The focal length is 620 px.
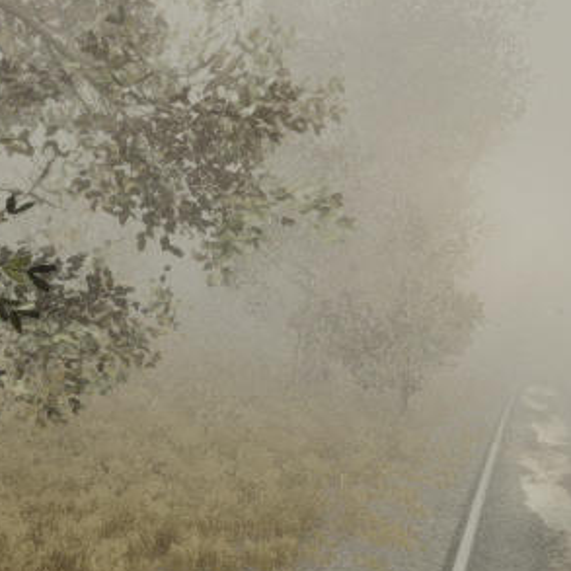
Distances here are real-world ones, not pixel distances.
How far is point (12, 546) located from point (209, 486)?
3.94 metres

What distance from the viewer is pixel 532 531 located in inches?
422

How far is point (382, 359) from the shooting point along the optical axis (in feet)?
67.3

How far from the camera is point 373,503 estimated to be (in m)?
11.6

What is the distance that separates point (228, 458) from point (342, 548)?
4532 millimetres

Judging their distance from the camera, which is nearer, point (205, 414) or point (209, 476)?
point (209, 476)

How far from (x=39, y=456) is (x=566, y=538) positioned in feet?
31.1

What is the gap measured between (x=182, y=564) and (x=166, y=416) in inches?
283

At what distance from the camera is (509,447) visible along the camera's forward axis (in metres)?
18.7

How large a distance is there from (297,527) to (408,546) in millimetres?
1762

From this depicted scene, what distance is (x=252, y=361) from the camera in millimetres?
28390

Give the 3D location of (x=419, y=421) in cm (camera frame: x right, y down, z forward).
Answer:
(458, 464, 2033)

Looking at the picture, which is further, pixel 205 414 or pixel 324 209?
pixel 205 414

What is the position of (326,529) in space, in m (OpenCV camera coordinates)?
(0.70, 4.00, 9.94)

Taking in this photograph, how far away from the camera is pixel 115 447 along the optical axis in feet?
40.0

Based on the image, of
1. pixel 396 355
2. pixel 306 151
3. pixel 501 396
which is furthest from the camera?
pixel 501 396

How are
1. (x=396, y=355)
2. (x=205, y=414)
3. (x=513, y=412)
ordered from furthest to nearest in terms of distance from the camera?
(x=513, y=412), (x=396, y=355), (x=205, y=414)

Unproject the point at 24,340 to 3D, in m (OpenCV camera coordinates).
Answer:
(-3.25, 0.73, 8.22)

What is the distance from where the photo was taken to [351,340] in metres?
21.8

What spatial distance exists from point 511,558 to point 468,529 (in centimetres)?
127

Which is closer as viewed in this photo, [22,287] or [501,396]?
[22,287]
